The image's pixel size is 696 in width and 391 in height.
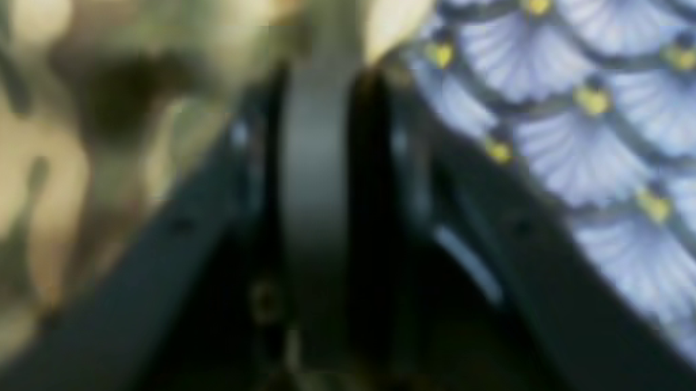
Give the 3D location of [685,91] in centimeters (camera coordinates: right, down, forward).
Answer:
(8.1, -2.5, 17.6)

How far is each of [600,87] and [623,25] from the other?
1.7cm

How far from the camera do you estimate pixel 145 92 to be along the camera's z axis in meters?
0.165

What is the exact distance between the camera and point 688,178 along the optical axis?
0.173 meters

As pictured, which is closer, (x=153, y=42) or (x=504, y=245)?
(x=504, y=245)

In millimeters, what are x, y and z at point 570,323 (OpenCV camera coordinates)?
(20, 12, 68)

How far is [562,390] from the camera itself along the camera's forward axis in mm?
63

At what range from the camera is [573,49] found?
0.178 metres

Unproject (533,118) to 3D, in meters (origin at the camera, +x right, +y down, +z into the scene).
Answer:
(0.044, -0.018, 0.176)

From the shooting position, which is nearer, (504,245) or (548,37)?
(504,245)

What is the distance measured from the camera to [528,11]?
0.180m

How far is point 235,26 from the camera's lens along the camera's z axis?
0.544 ft

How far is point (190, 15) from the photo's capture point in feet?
0.547

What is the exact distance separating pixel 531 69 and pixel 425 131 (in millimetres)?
91

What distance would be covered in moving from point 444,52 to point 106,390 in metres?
0.133

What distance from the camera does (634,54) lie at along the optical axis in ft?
0.584

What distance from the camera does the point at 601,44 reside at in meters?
0.179

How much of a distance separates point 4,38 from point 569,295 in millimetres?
139

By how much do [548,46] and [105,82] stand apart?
4.08 inches
